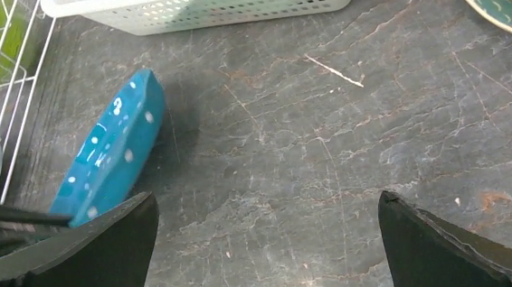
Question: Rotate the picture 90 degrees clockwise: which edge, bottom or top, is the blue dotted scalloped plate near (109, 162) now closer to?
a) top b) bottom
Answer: a

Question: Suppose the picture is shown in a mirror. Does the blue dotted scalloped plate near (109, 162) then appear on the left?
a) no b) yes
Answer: a

